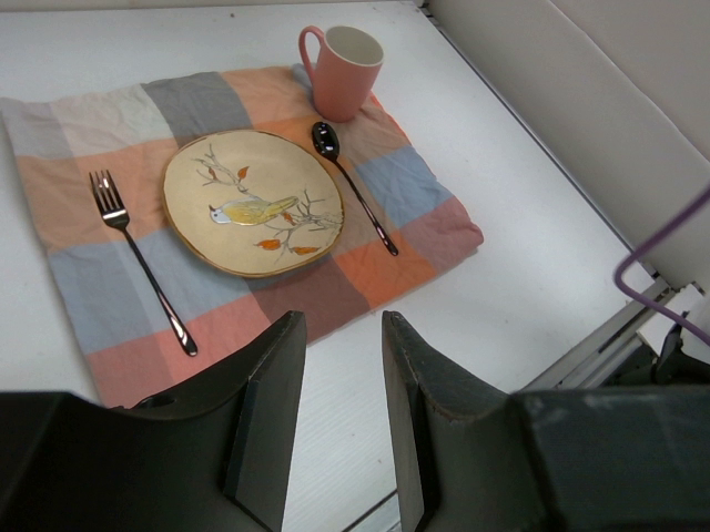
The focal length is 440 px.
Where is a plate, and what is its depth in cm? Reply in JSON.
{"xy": [252, 202], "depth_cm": 49.1}
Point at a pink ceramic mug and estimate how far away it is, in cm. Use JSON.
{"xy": [341, 93], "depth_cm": 56.0}
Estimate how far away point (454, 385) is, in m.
0.08
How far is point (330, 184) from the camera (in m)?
0.53
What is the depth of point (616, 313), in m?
0.62
